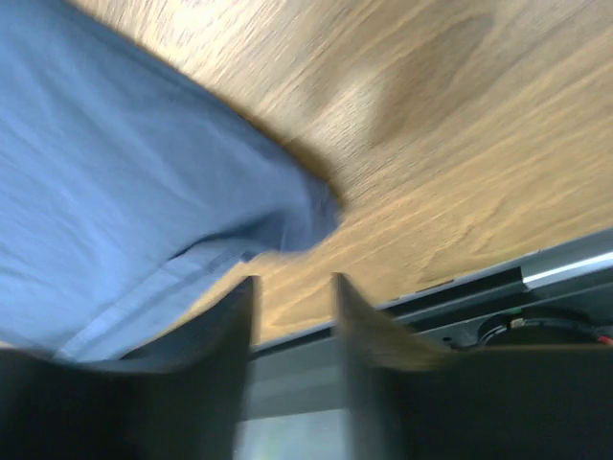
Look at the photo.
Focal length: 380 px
gripper has to go right for the blue cloth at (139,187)? Return a boolean.

False

Would the hand remain short of the blue cloth following a 20 centimetres forward move along its axis? Return a boolean.

False

